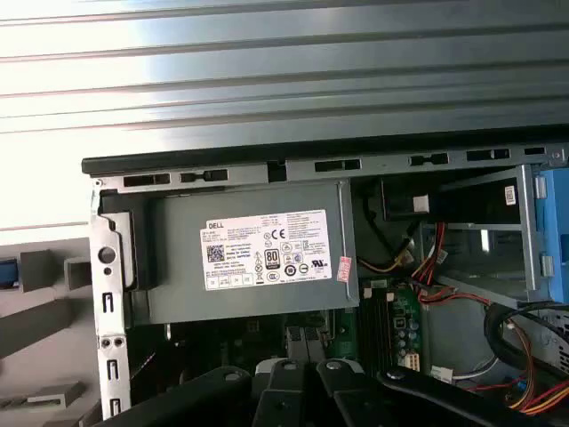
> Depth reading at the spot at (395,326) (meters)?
approx. 0.352 meters
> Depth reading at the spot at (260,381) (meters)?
approx. 0.113 meters
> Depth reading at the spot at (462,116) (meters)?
approx. 0.379 meters
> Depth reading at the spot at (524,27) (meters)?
approx. 0.382 meters
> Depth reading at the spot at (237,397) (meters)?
approx. 0.104 meters
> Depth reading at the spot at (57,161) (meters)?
approx. 0.368 meters
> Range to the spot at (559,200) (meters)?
approx. 0.209 meters
